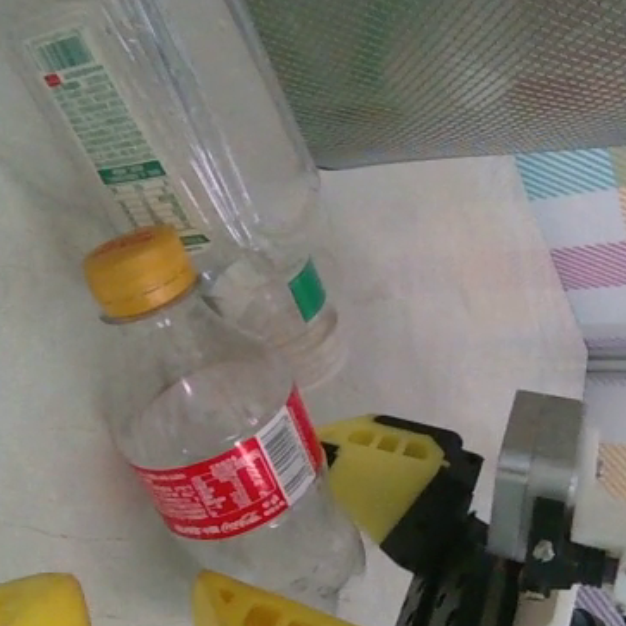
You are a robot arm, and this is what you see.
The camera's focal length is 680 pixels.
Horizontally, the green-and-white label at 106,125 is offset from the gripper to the left.
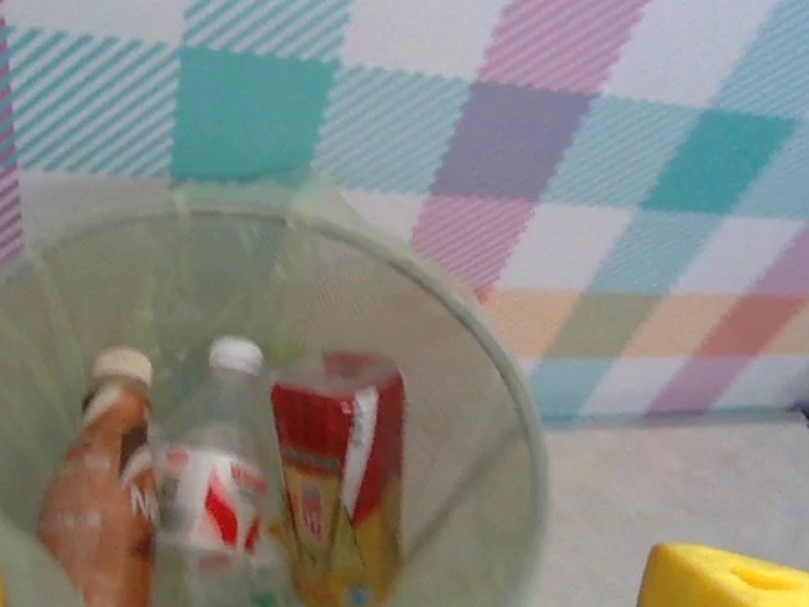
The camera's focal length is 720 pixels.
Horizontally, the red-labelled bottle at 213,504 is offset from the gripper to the left.
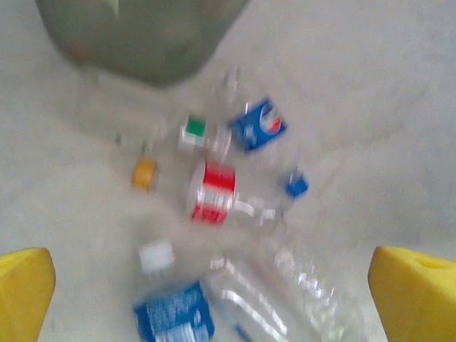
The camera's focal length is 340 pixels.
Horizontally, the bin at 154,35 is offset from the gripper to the left.
